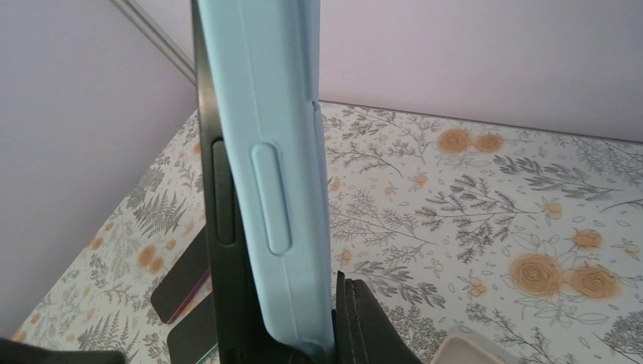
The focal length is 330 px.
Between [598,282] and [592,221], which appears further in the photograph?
[592,221]

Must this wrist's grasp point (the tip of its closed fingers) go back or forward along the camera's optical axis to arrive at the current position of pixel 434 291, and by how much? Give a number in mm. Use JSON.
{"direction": "forward", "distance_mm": 230}

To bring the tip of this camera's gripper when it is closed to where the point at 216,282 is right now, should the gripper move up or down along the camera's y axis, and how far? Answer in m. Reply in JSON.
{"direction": "up", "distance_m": 0.017}

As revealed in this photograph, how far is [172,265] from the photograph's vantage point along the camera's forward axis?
52.0 centimetres

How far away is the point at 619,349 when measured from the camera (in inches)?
9.66

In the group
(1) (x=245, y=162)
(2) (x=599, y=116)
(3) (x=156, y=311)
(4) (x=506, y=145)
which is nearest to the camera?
(1) (x=245, y=162)

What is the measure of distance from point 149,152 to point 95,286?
32.4 centimetres

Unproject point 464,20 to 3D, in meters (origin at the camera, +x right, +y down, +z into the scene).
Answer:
(0.133, -0.155, 0.303)

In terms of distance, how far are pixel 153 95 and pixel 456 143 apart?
26.47 inches

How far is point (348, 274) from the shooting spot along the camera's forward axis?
377 mm

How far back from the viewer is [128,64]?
2.273 feet

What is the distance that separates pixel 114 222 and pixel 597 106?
79.6 centimetres

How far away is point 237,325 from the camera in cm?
6.0

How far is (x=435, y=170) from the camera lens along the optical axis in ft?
1.306

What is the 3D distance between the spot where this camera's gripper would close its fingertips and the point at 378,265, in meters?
0.284

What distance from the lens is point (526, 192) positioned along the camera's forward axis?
1.102 feet

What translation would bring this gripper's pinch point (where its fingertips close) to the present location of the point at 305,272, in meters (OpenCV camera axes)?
(-0.005, -0.020, -0.043)

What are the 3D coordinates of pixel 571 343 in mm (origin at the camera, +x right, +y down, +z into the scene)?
(200, 127, 259)

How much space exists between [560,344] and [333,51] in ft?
1.324

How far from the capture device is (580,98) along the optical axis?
31.1cm

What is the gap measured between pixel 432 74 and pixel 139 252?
555 millimetres

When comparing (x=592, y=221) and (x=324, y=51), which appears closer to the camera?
(x=592, y=221)

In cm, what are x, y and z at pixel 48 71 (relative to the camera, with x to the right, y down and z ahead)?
(-51.1, -21.1, 60.0)

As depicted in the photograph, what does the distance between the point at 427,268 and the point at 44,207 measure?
737 mm

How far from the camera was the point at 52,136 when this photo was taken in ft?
2.060

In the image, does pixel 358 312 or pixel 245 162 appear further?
pixel 358 312

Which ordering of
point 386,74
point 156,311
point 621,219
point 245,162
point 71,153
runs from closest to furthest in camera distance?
point 245,162, point 621,219, point 386,74, point 156,311, point 71,153
